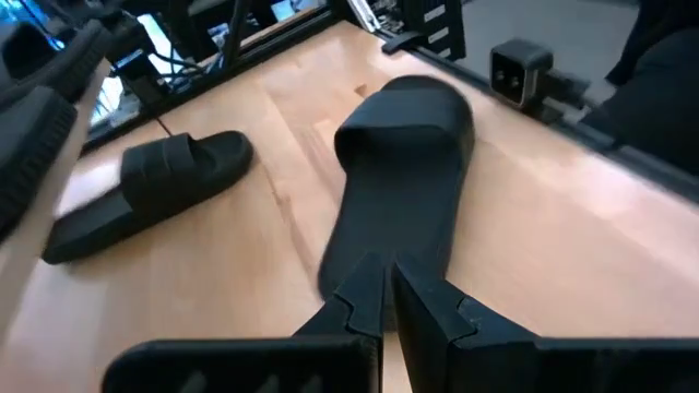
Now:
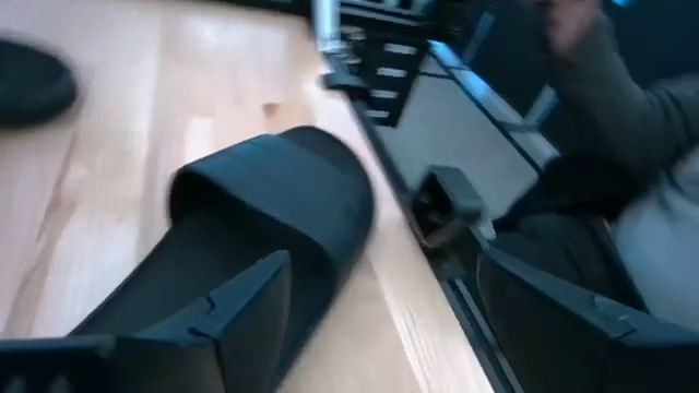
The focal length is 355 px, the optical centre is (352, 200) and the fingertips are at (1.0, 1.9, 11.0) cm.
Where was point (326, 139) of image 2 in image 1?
[407, 79]
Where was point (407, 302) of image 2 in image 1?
[525, 151]
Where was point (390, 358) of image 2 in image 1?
[527, 185]
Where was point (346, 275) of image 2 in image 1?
[469, 146]
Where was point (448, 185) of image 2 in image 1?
[510, 52]
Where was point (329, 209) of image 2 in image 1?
[432, 109]
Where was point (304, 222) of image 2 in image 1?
[421, 122]
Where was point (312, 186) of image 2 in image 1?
[414, 102]
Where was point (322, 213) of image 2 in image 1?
[429, 112]
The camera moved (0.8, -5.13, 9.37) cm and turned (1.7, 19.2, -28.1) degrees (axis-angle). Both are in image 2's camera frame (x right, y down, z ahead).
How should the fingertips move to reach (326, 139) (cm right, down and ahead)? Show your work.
Same point in image 1: (407, 79)
Lens distortion: small
Corrected for the turn = (407, 79) rotated by (-1.7, -19.2, 28.1) degrees = (339, 103)
Parallax in y = 103 − 139 = -36 px
Pixels from centre = 103 − 200 = -97 px
Depth = (focal length × move down − pixels from centre × move ahead) / parallax = (355 × (-5.13) − (-97) × 9.37) / (-36) = (-1821.15 − (-908.89)) / (-36) = -912.26 / (-36) = 25.3 cm
Right of the camera = (x − centre x) × depth / focal length = (326 − 352) × 25.3 / 355 = -1.9 cm
Down from the camera = (y − centre y) × depth / focal length = (139 − 200) × 25.3 / 355 = -4.3 cm
From the fingertips = (right, down, depth) − fingertips = (-1.9, -4.3, 25.3) − (1.0, 1.9, 11.0) = (-2.9, -6.2, 14.3) cm
If I closed now, would that point be between the fingertips? no
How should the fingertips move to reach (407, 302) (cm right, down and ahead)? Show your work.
Same point in image 1: (525, 151)
Lens distortion: small
Corrected for the turn = (525, 151) rotated by (-1.7, -19.2, 28.1) degrees = (398, 217)
Parallax in y = 217 − 302 = -85 px
Pixels from centre = 217 − 200 = 17 px
Depth = (focal length × move down − pixels from centre × move ahead) / parallax = (355 × (-5.13) − 17 × 9.37) / (-85) = (-1821.15 − 159.29) / (-85) = -1980.44 / (-85) = 23.3 cm
Right of the camera = (x − centre x) × depth / focal length = (407 − 352) × 23.3 / 355 = 3.6 cm
Down from the camera = (y − centre y) × depth / focal length = (302 − 200) × 23.3 / 355 = 6.7 cm
From the fingertips = (right, down, depth) − fingertips = (3.6, 6.7, 23.3) − (1.0, 1.9, 11.0) = (2.6, 4.8, 12.3) cm
If I closed now, would that point be between the fingertips? no
